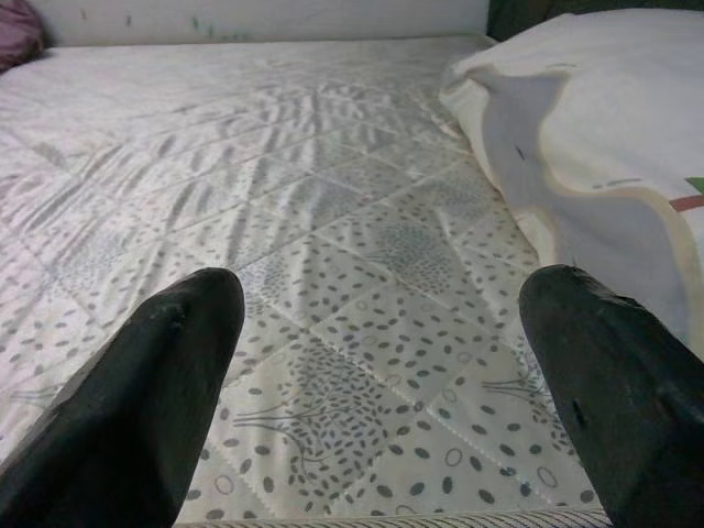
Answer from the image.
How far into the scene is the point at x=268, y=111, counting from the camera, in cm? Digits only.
74.1
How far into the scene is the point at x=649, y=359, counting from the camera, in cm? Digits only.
6.3
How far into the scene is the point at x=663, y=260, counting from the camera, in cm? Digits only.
23.7
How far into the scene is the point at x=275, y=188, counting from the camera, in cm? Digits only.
51.0
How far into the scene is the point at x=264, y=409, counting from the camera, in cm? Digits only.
26.7
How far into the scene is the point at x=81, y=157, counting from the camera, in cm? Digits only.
59.7
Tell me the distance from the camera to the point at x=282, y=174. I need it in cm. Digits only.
54.1
